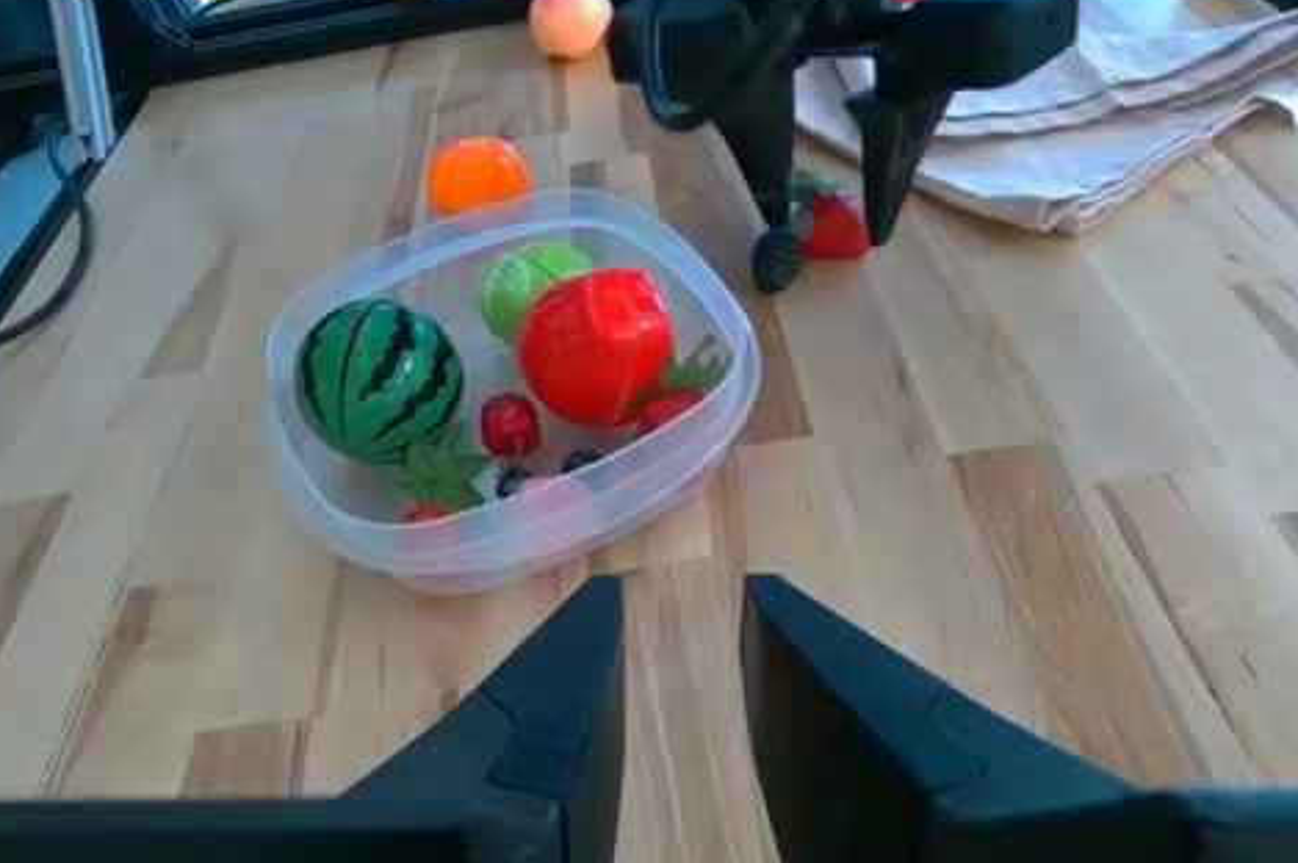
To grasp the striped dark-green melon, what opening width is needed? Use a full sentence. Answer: The true width of the striped dark-green melon is 6 centimeters.
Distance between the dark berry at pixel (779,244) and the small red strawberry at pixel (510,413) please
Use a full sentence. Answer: The direct distance between the dark berry at pixel (779,244) and the small red strawberry at pixel (510,413) works out to 14 centimeters.
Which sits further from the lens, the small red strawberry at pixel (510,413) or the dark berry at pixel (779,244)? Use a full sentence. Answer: Checking the dark berry at pixel (779,244) against the small red strawberry at pixel (510,413), the farther from the camera turns out to be the dark berry.
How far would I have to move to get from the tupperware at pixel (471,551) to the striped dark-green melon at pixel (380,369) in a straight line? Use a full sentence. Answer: As the crow flies, the tupperware at pixel (471,551) to the striped dark-green melon at pixel (380,369) is 7 centimeters.
